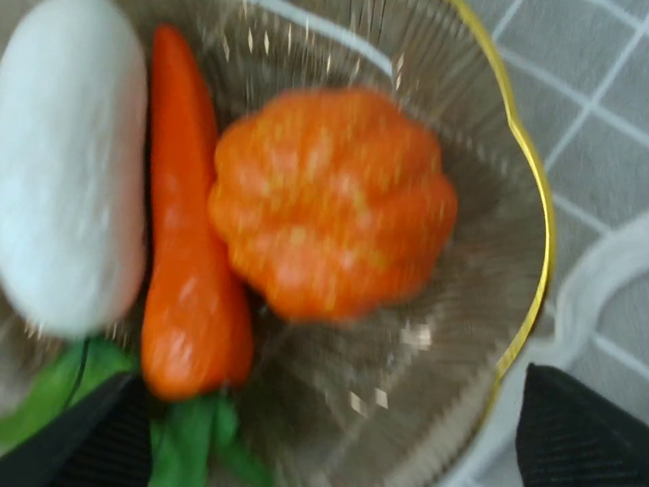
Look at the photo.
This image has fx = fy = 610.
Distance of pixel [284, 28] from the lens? about 24.8 centimeters
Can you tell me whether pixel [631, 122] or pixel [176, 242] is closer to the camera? pixel [176, 242]
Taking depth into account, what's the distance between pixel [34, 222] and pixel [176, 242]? about 4.5 centimeters
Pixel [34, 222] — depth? about 19.2 centimeters
